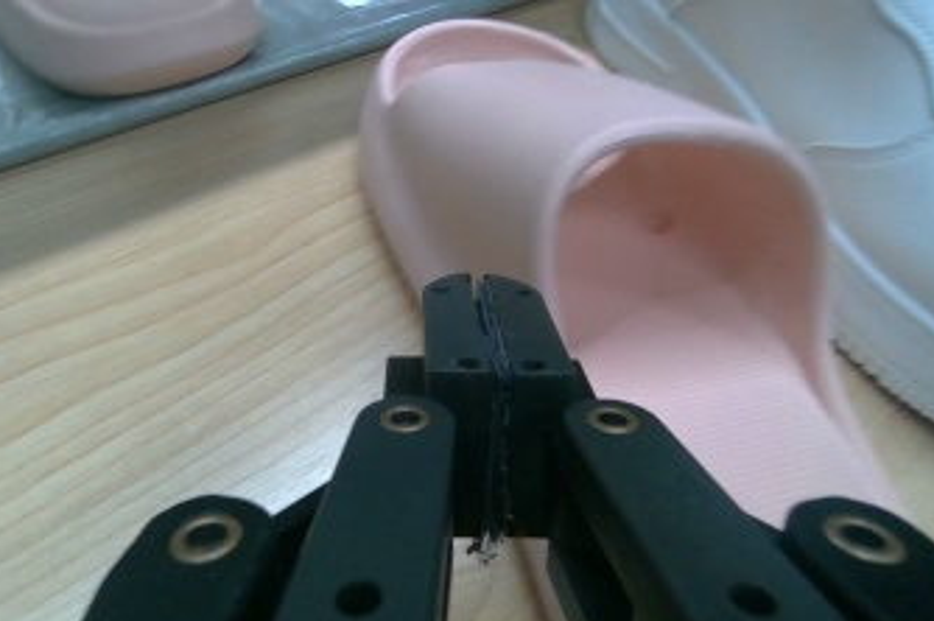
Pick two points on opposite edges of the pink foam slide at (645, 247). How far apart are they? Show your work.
True size ≈ 16.4 cm
Edges: (378, 71), (835, 373)
Apparent size = √((835 − 378)² + (373 − 71)²) = 548 px
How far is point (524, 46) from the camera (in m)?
0.218
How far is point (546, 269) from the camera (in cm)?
13.0
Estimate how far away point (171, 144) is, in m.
0.223
